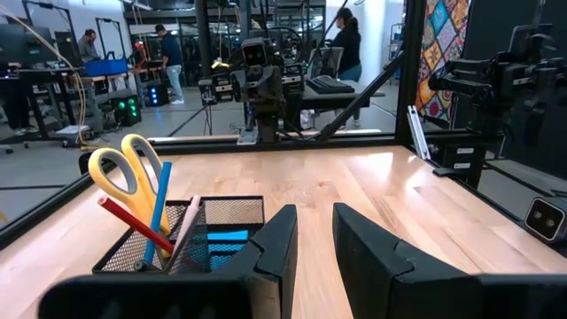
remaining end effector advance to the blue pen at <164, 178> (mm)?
about 137 millimeters
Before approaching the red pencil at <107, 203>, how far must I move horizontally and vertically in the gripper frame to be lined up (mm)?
131 millimeters to the left / 37 millimeters down
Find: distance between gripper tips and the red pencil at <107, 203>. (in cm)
about 15.6 centimeters
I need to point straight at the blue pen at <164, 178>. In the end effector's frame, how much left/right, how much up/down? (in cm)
11.9 centimeters to the left / 4.5 centimeters down
